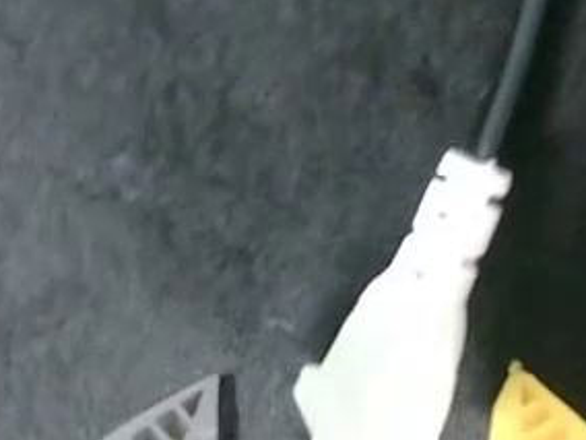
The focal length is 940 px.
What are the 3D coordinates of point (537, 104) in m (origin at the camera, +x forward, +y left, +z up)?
(0.116, -0.030, 0.014)

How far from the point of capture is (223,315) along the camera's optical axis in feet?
0.459

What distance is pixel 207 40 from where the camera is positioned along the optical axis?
0.424 feet

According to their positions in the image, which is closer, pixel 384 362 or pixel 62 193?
pixel 384 362

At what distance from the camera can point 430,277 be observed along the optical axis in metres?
0.116

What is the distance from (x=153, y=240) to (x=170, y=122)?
0.72 inches

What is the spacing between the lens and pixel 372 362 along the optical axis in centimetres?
11.8

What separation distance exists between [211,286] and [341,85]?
1.43 inches

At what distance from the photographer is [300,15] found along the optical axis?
12.4cm

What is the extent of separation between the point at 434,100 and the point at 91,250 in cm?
5.9

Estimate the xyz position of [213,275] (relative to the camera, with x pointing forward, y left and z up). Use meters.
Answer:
(0.139, 0.012, -0.008)

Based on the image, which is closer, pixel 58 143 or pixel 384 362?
pixel 384 362

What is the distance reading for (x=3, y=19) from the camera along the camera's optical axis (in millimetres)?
140

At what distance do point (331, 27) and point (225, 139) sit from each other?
0.022 meters

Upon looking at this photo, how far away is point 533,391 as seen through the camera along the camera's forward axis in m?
0.120

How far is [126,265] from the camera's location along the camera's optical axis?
0.144m

